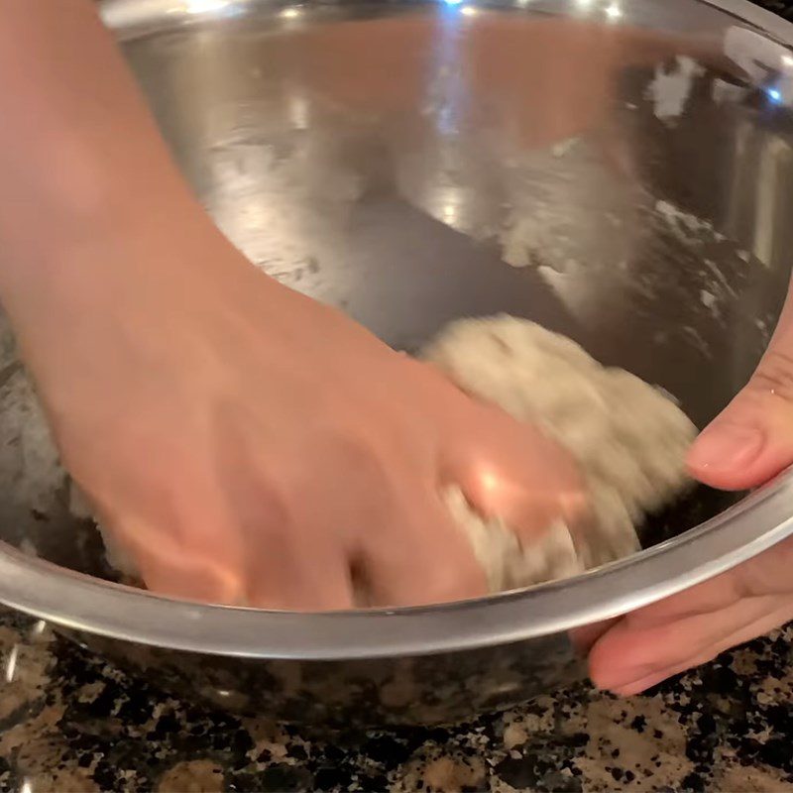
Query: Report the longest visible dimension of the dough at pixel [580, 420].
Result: 180mm, roughly.
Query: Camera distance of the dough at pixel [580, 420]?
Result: The camera is 470mm from the dough at pixel [580, 420].
